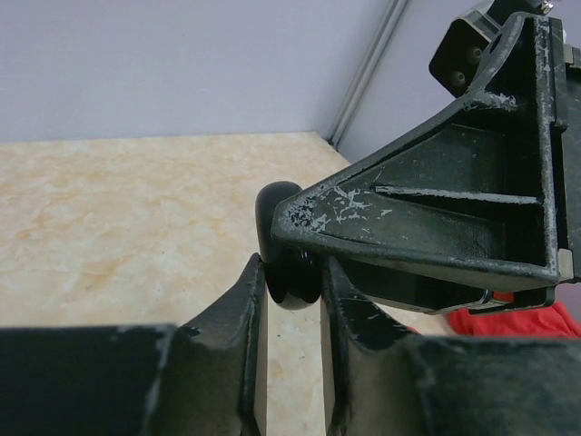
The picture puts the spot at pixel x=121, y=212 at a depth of 44.1cm.
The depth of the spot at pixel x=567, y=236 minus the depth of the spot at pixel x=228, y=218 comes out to -39.9cm.
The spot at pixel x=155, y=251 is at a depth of 41.5cm.
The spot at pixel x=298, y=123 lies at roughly 79.0cm from the camera.
